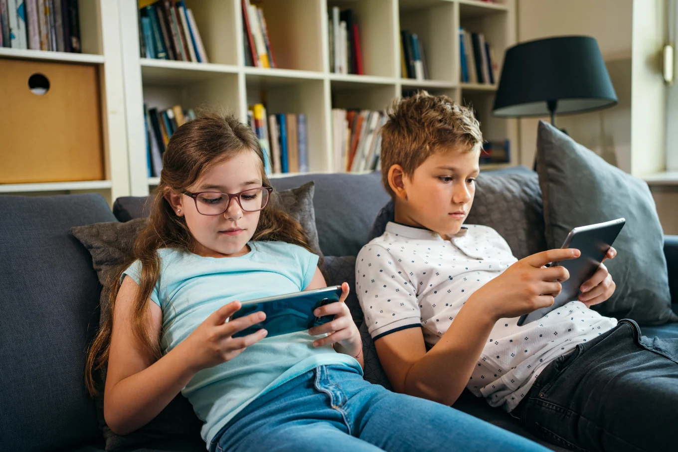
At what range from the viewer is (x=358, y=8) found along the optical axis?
2.77 meters

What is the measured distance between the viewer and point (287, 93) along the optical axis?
2.63 meters

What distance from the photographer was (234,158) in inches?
42.2

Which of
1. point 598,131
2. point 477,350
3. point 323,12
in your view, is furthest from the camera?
point 598,131

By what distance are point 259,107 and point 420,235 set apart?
1.29 metres

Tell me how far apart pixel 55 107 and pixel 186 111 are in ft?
1.85

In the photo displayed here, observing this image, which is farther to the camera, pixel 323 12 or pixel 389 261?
pixel 323 12

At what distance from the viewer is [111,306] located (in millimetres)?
1029

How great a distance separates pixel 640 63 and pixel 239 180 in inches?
95.8

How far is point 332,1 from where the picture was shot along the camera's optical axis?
2.75 metres

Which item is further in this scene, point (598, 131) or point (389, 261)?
point (598, 131)

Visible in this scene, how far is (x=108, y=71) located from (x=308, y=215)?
1.05 meters

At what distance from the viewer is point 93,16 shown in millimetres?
1923

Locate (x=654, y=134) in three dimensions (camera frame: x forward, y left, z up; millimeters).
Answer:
(2846, -1567, 453)

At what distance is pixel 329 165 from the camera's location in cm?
248

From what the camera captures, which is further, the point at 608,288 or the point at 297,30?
the point at 297,30

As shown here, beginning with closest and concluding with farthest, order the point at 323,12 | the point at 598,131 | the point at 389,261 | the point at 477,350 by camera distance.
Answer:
1. the point at 477,350
2. the point at 389,261
3. the point at 323,12
4. the point at 598,131

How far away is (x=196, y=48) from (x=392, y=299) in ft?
5.02

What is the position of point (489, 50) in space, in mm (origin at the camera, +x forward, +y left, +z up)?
(3156, -827, 969)

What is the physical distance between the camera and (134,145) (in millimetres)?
2008

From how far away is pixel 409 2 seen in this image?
2.84 meters

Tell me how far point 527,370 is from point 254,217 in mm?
598

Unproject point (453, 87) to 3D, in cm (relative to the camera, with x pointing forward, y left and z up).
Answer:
(291, -58, 70)
